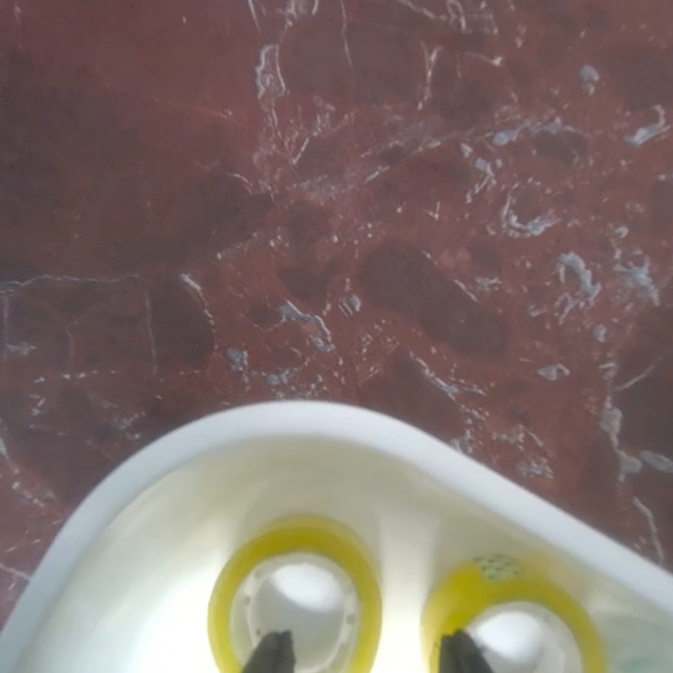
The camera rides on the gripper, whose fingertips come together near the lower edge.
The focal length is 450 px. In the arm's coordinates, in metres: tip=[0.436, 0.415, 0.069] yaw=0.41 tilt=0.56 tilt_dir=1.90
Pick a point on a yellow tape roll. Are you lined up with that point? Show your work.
Yellow tape roll: pixel (337, 547)
Where the gripper would land: (362, 607)
Offset right in the picture ≈ -0.007 m
Offset up in the picture ≈ 0.014 m
Picture right, in the arm's axes = (cos(yaw), sin(yaw)) = (cos(0.41), sin(0.41)) = (0.917, 0.399)
Picture up, in the arm's axes = (-sin(yaw), cos(yaw)) = (-0.399, 0.917)
Move = offset right · picture right + offset up · picture up = -0.007 · (0.917, 0.399) + 0.014 · (-0.399, 0.917) = (-0.012, 0.010) m
New position = tip + move = (0.436, 0.415) + (-0.012, 0.010) = (0.424, 0.425) m
Length of the move = √((-0.012)² + 0.010²) = 0.016 m
Lined up (within 0.02 m)? 0.016 < 0.02, so yes
